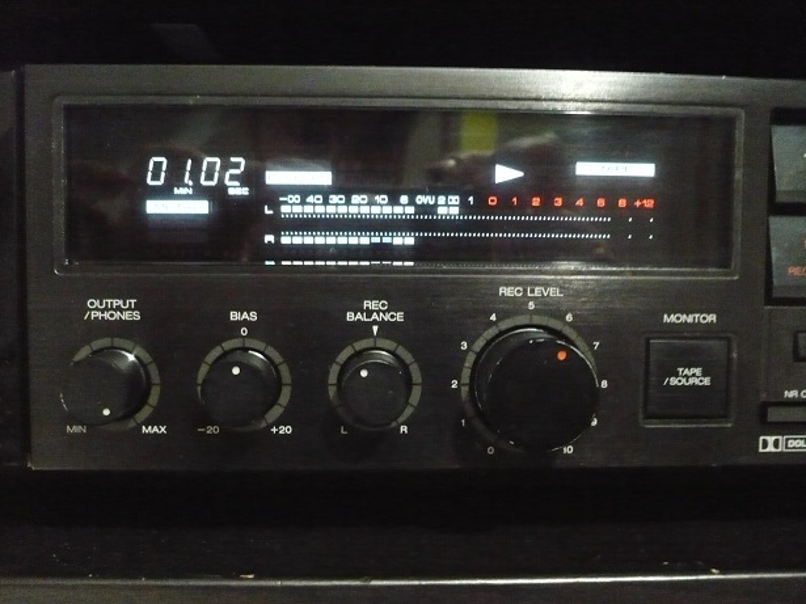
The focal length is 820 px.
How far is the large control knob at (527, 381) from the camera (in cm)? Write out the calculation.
Opposite edges: (471, 389), (598, 389)
Real size ≈ 3.1 cm
Size in pixels = 598 - 471 = 127 px
Depth = focal length · real size / size in pixels = 820 · 3.1 / 127 = 20.0 cm
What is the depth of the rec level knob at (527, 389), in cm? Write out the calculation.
Opposite edges: (471, 389), (599, 389)
Real size ≈ 3.1 cm
Size in pixels = 599 - 471 = 128 px
Depth = focal length · real size / size in pixels = 820 · 3.1 / 128 = 19.9 cm
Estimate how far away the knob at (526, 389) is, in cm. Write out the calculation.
Opposite edges: (470, 389), (599, 389)
Real size ≈ 3.2 cm
Size in pixels = 599 - 470 = 129 px
Depth = focal length · real size / size in pixels = 820 · 3.2 / 129 = 20.3 cm
